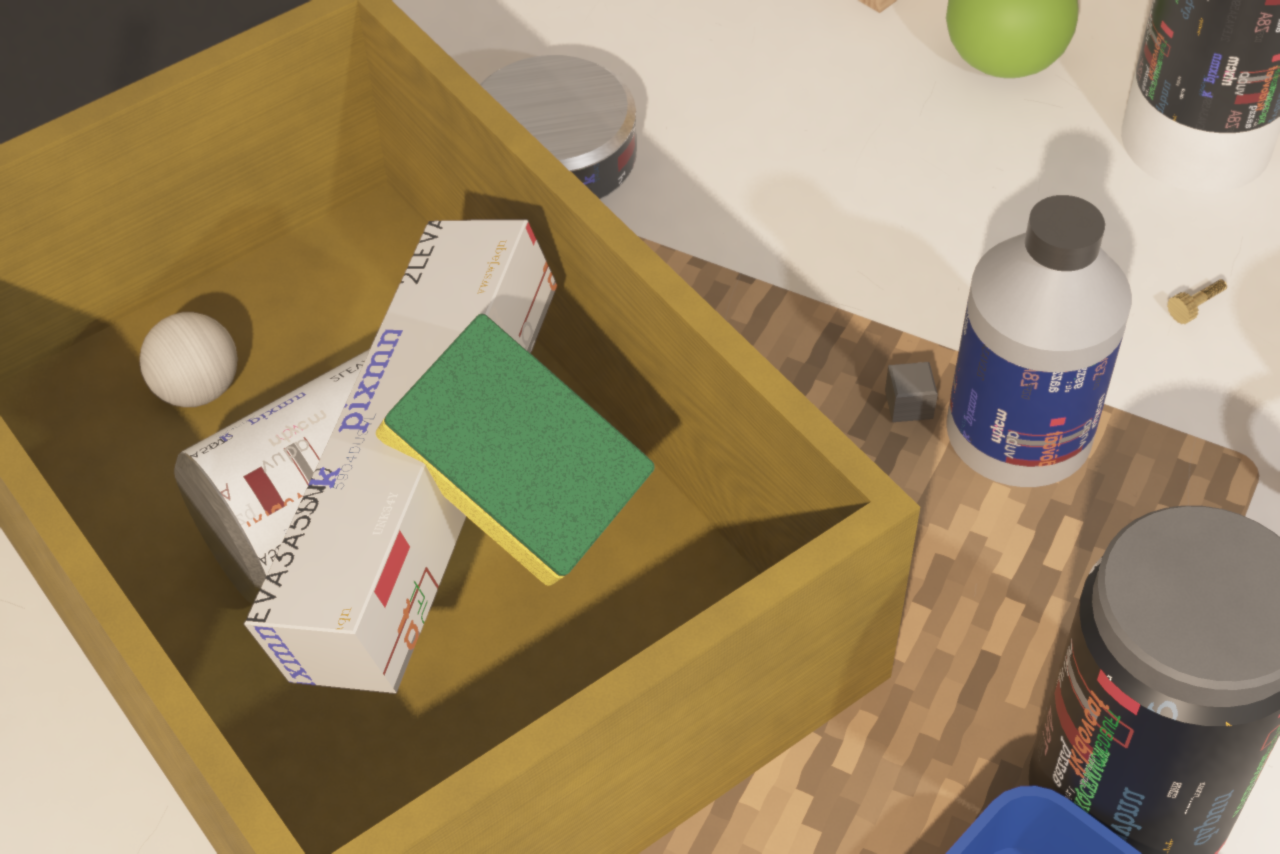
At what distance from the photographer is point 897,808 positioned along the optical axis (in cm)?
75.1

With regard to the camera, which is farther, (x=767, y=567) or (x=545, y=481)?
(x=767, y=567)

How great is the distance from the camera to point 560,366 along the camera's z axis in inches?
34.99

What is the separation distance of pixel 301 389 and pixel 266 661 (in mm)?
114

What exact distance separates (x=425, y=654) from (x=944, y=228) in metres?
0.342

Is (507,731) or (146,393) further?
(146,393)

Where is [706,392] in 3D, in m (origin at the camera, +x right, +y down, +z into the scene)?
(0.027, -0.014, 0.767)

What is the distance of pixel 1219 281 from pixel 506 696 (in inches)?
15.56

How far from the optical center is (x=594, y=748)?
2.144 feet

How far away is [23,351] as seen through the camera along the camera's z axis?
884 mm

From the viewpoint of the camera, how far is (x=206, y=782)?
63.2cm

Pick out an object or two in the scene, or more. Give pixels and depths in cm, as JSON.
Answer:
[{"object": "sponge", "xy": [516, 449], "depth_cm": 70.5}, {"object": "jar", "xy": [1169, 681], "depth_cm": 62.2}]

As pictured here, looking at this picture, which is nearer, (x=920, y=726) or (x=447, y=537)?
(x=447, y=537)

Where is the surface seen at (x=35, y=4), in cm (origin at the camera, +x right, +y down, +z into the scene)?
(-65.9, -46.1, 208.6)

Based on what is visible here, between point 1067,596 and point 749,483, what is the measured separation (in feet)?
0.488

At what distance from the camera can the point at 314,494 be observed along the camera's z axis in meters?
0.709

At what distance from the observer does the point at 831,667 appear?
2.427ft

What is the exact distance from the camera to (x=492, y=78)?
3.166 feet
